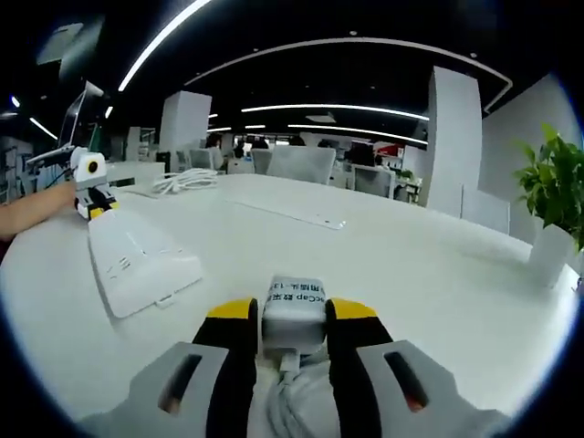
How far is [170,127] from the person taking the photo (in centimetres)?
371.6

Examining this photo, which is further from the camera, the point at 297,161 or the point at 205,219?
the point at 297,161

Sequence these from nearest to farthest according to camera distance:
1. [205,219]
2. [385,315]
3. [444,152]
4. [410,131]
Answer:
1. [385,315]
2. [205,219]
3. [444,152]
4. [410,131]

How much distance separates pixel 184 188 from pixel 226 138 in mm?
5330

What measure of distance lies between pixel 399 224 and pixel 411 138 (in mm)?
4895

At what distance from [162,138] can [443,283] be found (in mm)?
5501

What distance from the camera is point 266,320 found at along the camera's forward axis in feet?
0.30

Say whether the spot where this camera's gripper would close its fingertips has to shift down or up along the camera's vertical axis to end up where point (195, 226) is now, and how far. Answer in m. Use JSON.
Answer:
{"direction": "up", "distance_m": 0.040}

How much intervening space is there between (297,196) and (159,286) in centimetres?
49.2

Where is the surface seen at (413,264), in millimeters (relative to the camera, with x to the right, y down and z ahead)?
(172, 66, 228)

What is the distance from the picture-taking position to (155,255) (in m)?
0.13

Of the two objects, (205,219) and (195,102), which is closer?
(205,219)

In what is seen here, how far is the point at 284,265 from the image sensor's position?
0.678 ft

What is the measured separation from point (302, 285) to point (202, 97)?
556.2cm

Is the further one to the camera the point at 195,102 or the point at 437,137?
the point at 195,102

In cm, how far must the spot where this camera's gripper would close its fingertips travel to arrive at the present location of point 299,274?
6.6

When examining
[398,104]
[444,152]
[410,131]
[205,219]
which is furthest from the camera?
[410,131]

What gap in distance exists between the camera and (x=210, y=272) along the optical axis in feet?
0.58

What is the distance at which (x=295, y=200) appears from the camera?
52.2cm

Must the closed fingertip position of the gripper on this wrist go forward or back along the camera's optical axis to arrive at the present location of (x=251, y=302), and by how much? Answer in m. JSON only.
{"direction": "back", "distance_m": 0.026}

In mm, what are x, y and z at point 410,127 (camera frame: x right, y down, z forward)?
(2998, -2288, 3834)

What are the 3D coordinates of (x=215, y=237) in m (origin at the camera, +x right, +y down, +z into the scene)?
(-0.106, 0.028, 0.252)

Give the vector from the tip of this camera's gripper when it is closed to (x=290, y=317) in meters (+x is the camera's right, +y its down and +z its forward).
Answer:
(-0.012, -0.003, -0.036)

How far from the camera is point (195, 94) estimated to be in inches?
150.26

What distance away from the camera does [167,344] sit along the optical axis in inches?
3.38

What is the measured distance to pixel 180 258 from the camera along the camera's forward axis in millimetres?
139

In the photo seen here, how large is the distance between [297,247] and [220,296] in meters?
0.13
